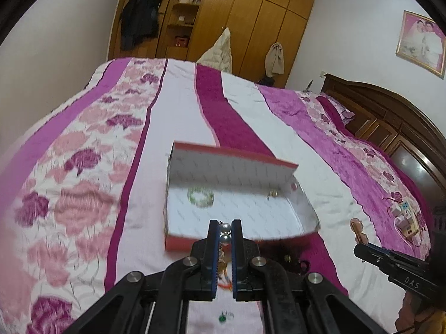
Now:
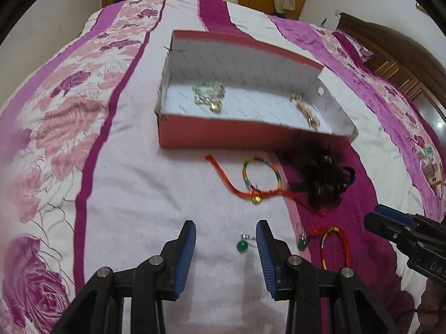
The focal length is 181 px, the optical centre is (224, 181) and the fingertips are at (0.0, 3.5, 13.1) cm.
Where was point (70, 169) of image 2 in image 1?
[95, 255]
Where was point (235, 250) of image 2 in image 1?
[217, 321]
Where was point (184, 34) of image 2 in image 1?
[182, 145]
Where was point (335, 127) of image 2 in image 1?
[303, 219]
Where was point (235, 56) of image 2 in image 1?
[223, 163]
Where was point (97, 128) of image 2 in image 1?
[113, 222]
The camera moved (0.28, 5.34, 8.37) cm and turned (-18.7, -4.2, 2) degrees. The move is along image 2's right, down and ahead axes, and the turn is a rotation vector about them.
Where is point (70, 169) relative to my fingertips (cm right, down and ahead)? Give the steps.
Match in image 1: (95, 255)
Lens distortion: too large to triangulate
Estimated depth ≈ 14.2 cm
Right of the camera ≈ -16.6 cm
Down from the camera ≈ -1.4 cm
Offset = (right, down, depth) - fingertips = (-16.6, -1.4, 14.2) - (0.0, 3.5, 13.1) = (-16.6, -4.9, 1.1) cm
If I closed now, would that point be between the fingertips? no
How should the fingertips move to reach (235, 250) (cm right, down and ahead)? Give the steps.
Match in image 1: (217, 321)
Lens distortion: too large to triangulate
Estimated depth ≈ 14.2 cm
Right of the camera ≈ 0.9 cm
Down from the camera ≈ 5.6 cm
Offset = (right, down, depth) - fingertips = (0.9, 5.6, 14.2) - (0.0, 3.5, 13.1) = (0.9, 2.1, 1.1) cm
If I closed now, would that point be between the fingertips? no
